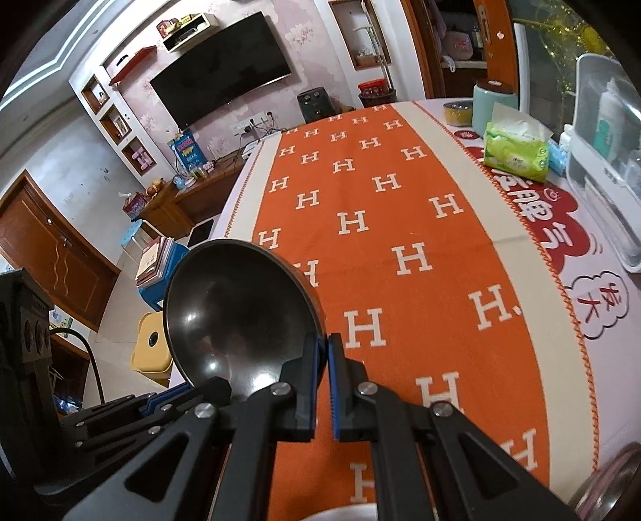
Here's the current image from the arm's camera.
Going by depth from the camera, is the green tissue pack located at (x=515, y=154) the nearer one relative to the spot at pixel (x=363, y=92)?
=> yes
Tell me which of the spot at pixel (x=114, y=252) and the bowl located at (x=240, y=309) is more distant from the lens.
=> the spot at pixel (x=114, y=252)
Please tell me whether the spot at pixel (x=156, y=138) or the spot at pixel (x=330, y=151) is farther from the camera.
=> the spot at pixel (x=156, y=138)
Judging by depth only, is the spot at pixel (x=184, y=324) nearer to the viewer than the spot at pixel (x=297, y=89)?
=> yes
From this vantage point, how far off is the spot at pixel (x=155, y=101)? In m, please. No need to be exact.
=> 1.4 m
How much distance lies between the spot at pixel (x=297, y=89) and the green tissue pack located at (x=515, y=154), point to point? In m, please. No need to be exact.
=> 1.8 m
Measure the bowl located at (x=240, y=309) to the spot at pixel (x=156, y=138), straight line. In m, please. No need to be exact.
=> 2.5 m
